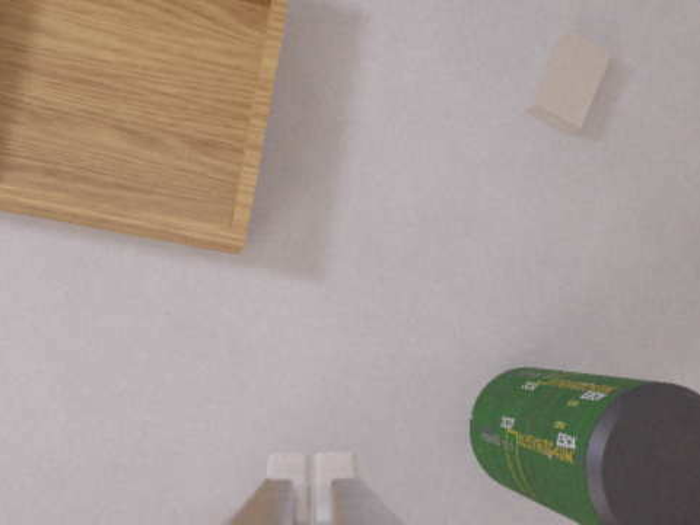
### camera to the can near <607, 448> distance pls
approximately 273mm

### Has the spot at <696, 476> got more than 200mm of space between it and the camera? Reply YES or NO.
YES

### I'd like to know the distance between the spot at <696, 476> and the can near <607, 448>.
approximately 39mm

### From where this photo was taken, how far away is the tray near <92, 111>?
approximately 357mm

### Would the spot at <236, 500> be more than 630mm from the camera in this shot? Reply YES or NO.
NO

### How far away from the viewer does the spot at <673, 168> sit?
approximately 431mm

